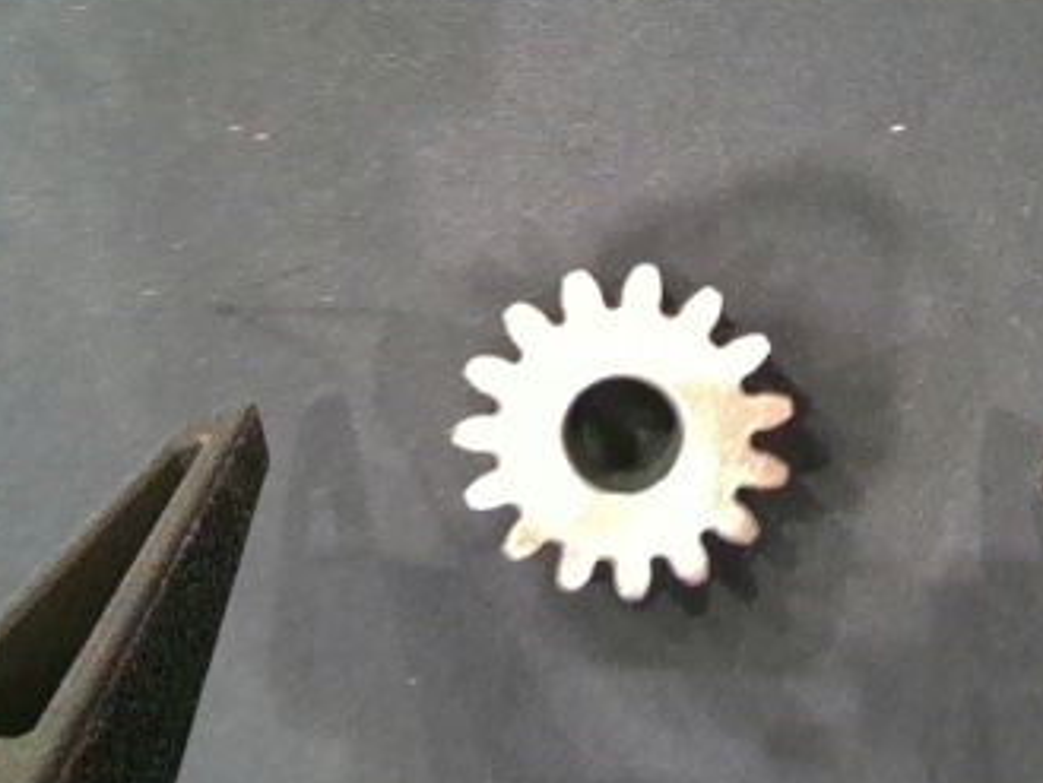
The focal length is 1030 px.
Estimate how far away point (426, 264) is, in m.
0.15
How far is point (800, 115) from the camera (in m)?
0.14
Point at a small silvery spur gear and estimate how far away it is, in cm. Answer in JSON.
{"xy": [626, 420], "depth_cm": 13.8}
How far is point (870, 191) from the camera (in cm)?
14.5
